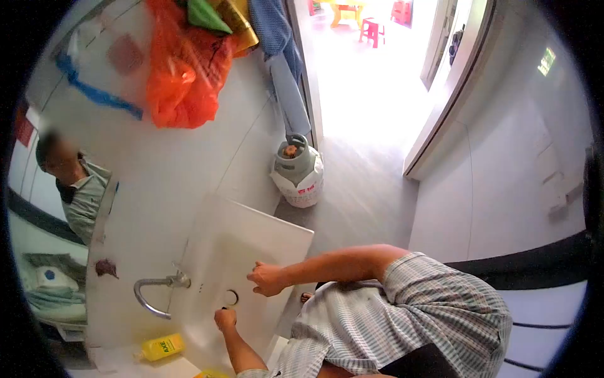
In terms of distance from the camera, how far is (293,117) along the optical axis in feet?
3.449

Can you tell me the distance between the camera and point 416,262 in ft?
0.872

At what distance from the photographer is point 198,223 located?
69.7 centimetres

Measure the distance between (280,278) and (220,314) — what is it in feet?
1.214

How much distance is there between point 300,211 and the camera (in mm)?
1620

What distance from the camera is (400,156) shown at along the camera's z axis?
68.38 inches

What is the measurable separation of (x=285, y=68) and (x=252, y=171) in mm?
546

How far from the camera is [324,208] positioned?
166.1 cm

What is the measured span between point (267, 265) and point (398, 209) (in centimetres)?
133.7

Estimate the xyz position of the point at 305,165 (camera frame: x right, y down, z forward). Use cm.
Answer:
(0.7, -14.8, 106.0)

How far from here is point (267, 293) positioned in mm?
458

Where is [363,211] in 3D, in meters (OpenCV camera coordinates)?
(0.486, 0.153, 1.526)

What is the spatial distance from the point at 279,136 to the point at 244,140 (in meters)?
0.297

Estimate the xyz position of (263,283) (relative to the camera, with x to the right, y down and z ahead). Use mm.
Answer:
(-106, 236, 457)

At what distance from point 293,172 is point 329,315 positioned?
2.688 ft

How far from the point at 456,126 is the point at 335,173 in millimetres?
1122

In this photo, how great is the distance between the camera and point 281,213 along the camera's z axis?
1549 mm

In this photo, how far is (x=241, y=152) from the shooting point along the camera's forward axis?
887 millimetres
